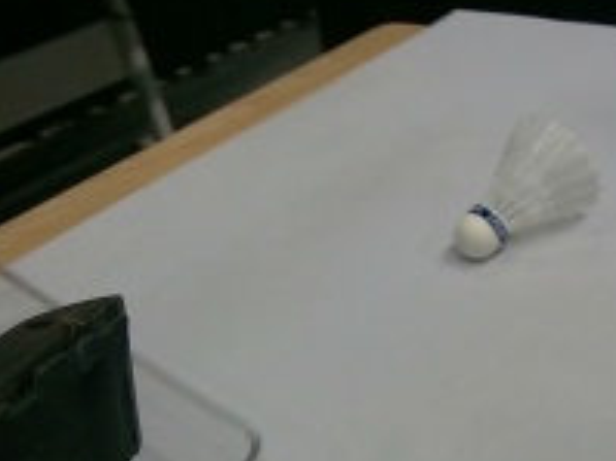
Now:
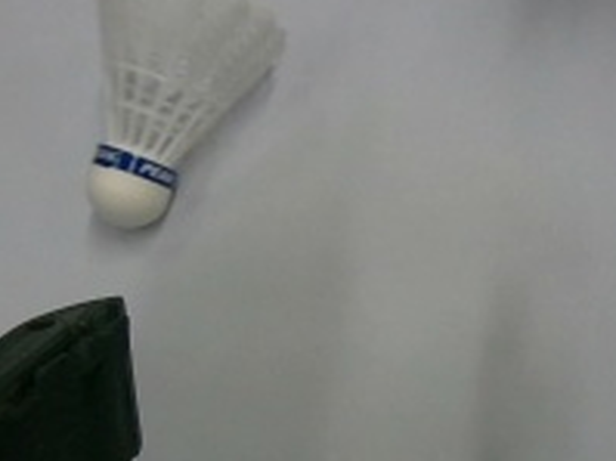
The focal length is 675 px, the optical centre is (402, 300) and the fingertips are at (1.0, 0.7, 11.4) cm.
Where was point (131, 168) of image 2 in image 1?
[487, 219]
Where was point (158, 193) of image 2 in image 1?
[495, 240]
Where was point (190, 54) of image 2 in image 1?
[546, 172]
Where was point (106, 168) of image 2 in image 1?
[474, 215]
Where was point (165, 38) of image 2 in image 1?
[537, 160]
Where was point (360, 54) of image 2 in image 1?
out of view
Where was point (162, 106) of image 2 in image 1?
[518, 193]
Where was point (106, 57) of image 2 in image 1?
[501, 165]
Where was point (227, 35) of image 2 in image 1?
[569, 171]
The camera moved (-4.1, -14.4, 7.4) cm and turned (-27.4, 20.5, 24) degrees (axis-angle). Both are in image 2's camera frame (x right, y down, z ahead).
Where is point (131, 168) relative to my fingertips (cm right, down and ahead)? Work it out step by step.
Same point in image 1: (487, 219)
Lens distortion: small
Corrected for the turn = (487, 219) rotated by (27.4, -20.5, -24) degrees = (105, -141)
Shift in y = -141 - 168 = -309 px
Pixels from centre = -141 - 300 = -441 px
Depth = (focal length * move down - pixels from centre * move ahead) / shift = (675 * (-14.4) - (-441) * 7.4) / (-309) = (-9720 - (-3263.4)) / (-309) = -6456.6 / (-309) = 20.9 cm
Right of the camera = (x - centre x) * depth / focal length = (131 - 402) * 20.9 / 675 = -8.4 cm
Down from the camera = (y - centre y) * depth / focal length = (168 - 300) * 20.9 / 675 = -4.1 cm
From the fingertips = (right, down, depth) - fingertips = (-8.4, -4.1, 20.9) - (1.0, 0.7, 11.4) = (-9.4, -4.8, 9.5) cm
Between the fingers? no
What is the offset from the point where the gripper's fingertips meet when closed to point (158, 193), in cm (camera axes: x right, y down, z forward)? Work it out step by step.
Same point in image 1: (495, 240)
Lens distortion: small
Corrected for the turn = (495, 240) rotated by (27.4, -20.5, -24) degrees = (128, -114)
Shift in y = -114 - 193 = -307 px
Pixels from centre = -114 - 300 = -414 px
Depth = (focal length * move down - pixels from centre * move ahead) / shift = (675 * (-14.4) - (-414) * 7.4) / (-307) = (-9720 - (-3063.6)) / (-307) = -6656.4 / (-307) = 21.7 cm
Right of the camera = (x - centre x) * depth / focal length = (158 - 402) * 21.7 / 675 = -7.8 cm
Down from the camera = (y - centre y) * depth / focal length = (193 - 300) * 21.7 / 675 = -3.4 cm
From the fingertips = (right, down, depth) - fingertips = (-7.8, -3.4, 21.7) - (1.0, 0.7, 11.4) = (-8.8, -4.1, 10.3) cm
Between the fingers? no
